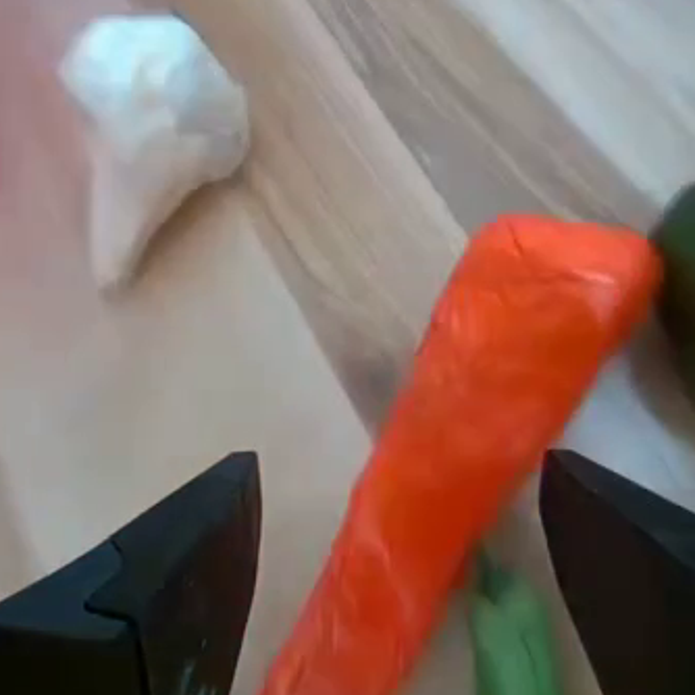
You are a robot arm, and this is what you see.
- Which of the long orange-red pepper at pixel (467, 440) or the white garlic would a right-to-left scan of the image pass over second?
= the white garlic
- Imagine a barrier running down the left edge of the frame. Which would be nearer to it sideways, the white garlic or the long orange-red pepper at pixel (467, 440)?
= the white garlic
